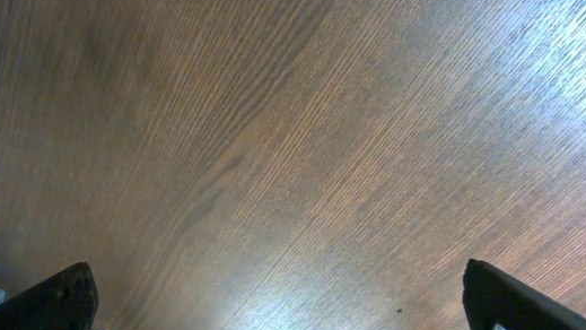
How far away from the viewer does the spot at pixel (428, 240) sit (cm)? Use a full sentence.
The z-distance from the camera to the spot at pixel (428, 240) is 30.1 centimeters.
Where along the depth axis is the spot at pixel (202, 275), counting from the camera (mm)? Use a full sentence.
The range from the camera to the spot at pixel (202, 275) is 336 millimeters.
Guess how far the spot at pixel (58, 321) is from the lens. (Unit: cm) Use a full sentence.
The depth of the spot at pixel (58, 321) is 8.1 centimeters.
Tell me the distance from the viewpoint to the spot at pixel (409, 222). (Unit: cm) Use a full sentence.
Looking through the camera, the spot at pixel (409, 222) is about 29.4 centimeters away.
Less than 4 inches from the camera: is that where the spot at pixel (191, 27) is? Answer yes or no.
No
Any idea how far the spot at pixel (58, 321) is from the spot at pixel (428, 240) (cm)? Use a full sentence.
distance from the spot at pixel (58, 321) to the spot at pixel (428, 240) is roughly 27.4 centimeters
